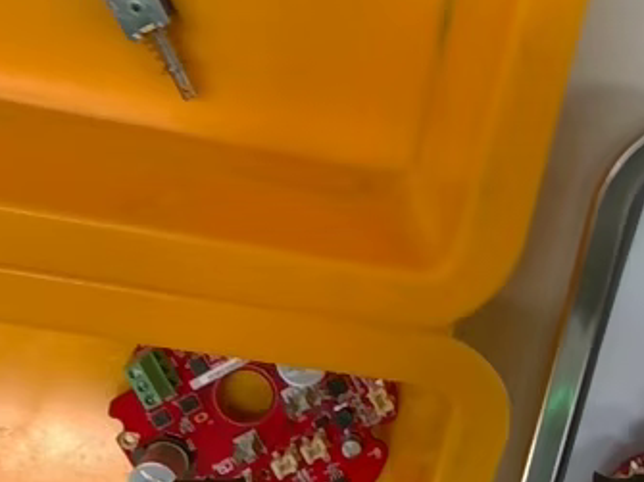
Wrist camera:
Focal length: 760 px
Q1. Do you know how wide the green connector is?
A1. Somewhere near 0.5 inches.

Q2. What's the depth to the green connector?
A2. Approximately 9.7 inches.

